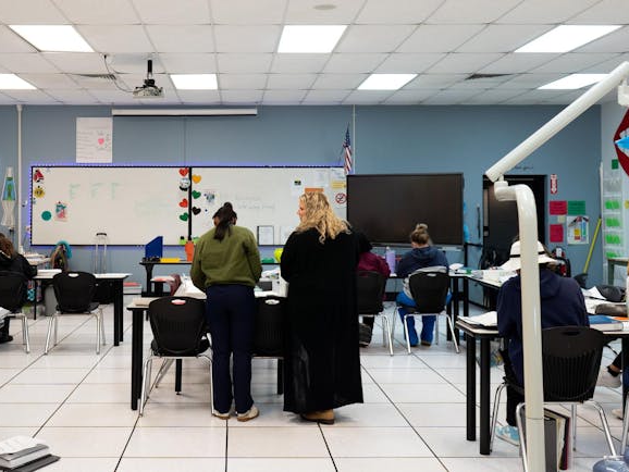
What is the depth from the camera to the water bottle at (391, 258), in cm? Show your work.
Edges: (390, 247), (391, 273)
Physical size across the line of sight ~ 34.1 cm
Size in pixels = sqrt((391 - 390)**2 + (273 - 247)**2) = 26 px
Focal length ~ 650 px
Depth = focal length * physical size / size in pixels = 650 * 34.1 / 26 = 852.5 cm
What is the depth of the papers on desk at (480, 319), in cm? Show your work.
Edges: (458, 319), (497, 319)
Physical size across the line of sight ~ 22.5 cm
Size in pixels = 497 - 458 = 39 px
Depth = focal length * physical size / size in pixels = 650 * 22.5 / 39 = 375.0 cm
